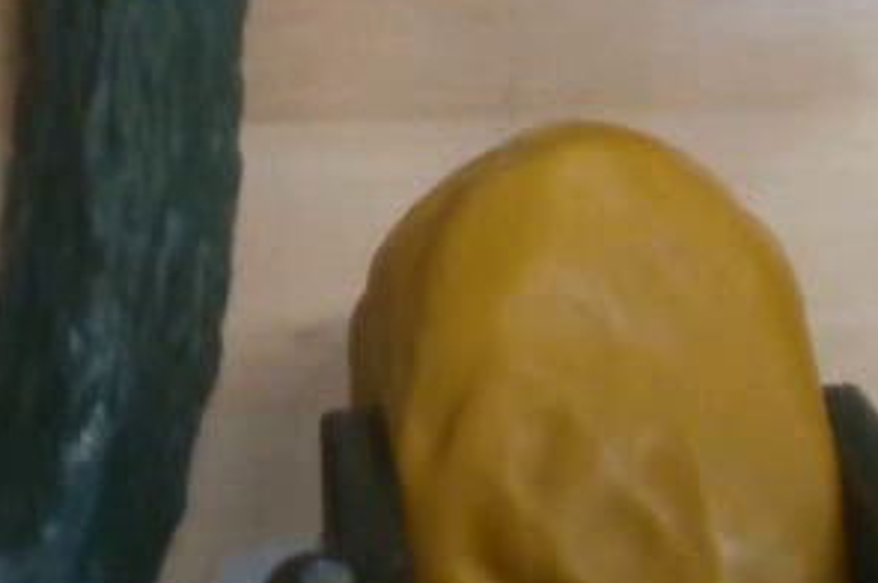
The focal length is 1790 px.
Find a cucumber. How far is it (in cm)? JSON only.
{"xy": [96, 364], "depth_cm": 24.8}
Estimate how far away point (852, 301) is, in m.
0.273
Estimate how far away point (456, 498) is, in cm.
15.8
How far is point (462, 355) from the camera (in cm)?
16.6
